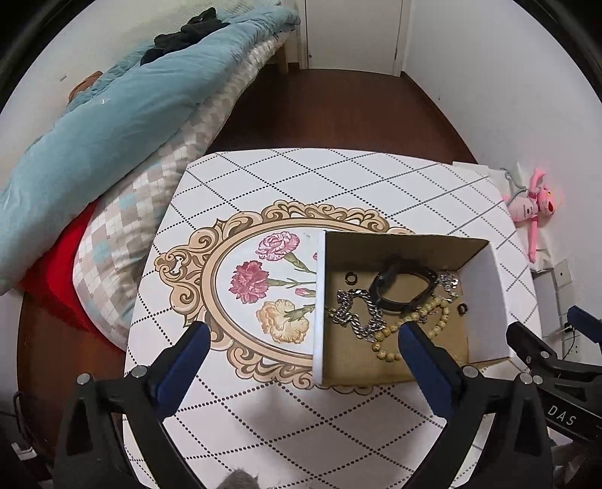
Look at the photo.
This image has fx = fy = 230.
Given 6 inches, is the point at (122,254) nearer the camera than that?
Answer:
No.
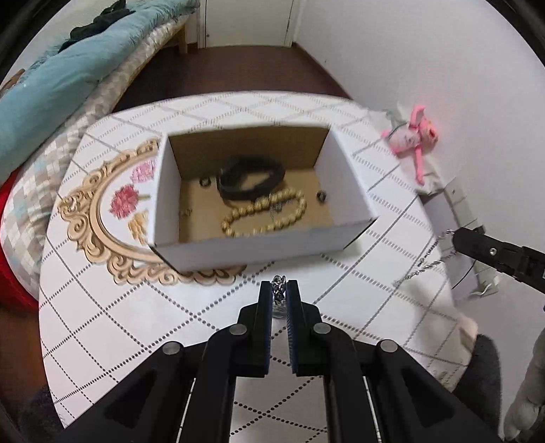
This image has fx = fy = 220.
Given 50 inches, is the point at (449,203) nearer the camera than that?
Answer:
Yes.
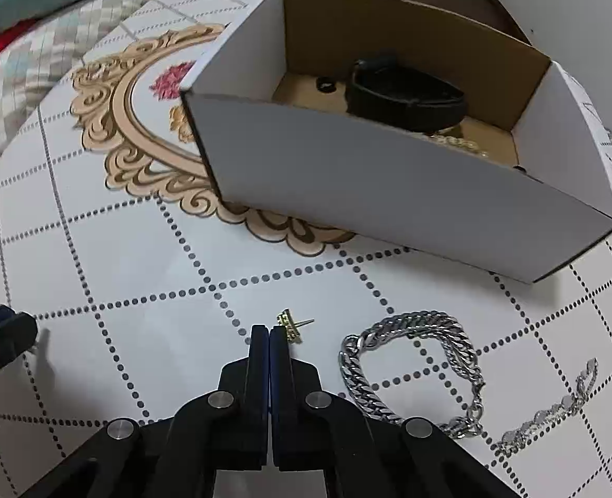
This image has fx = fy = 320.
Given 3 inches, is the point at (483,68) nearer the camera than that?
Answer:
No.
